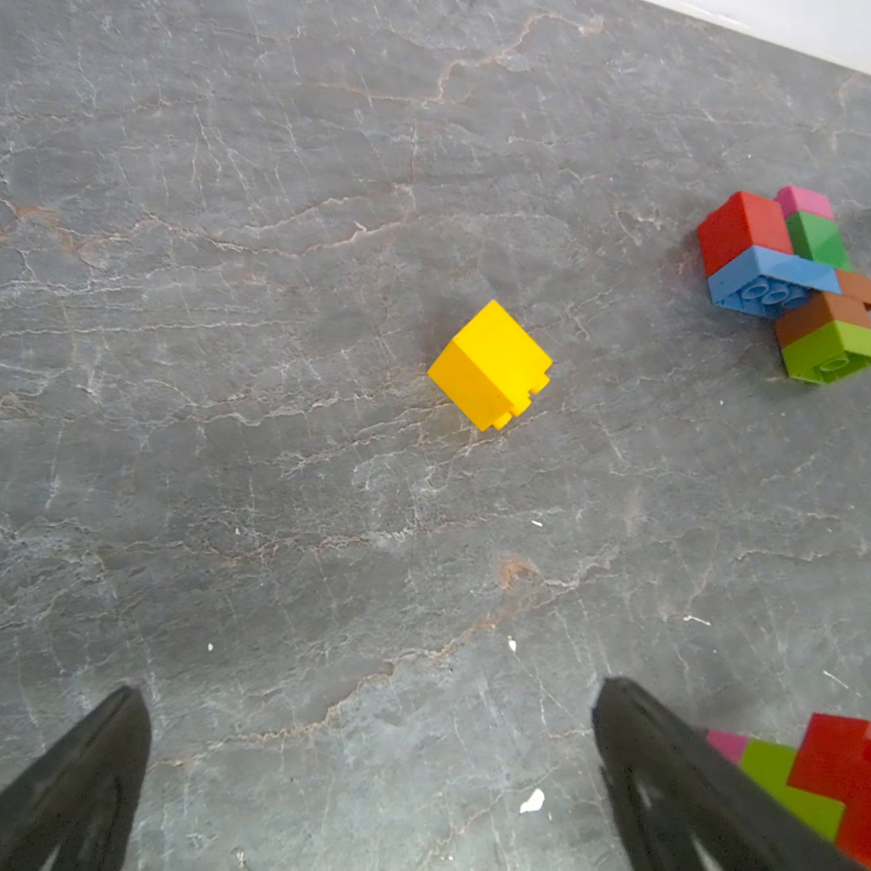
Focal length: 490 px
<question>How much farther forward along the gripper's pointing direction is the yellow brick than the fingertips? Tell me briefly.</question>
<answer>Roughly 0.139m ahead of the tips.</answer>
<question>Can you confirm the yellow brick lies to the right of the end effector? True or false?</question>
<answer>true</answer>
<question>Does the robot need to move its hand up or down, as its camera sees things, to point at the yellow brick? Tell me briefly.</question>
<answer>Up, in the camera frame.</answer>
